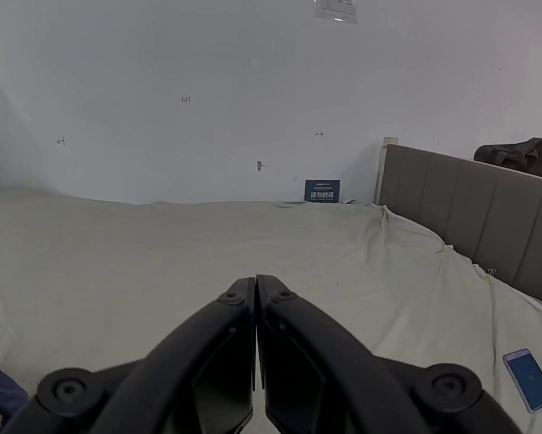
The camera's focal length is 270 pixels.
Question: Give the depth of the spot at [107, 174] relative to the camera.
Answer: 42.6 inches.

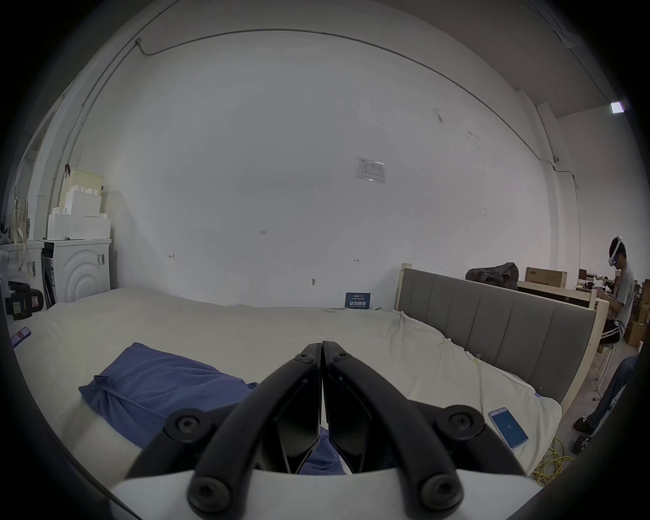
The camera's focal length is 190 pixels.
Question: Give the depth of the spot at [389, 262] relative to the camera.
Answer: 50.9 inches.

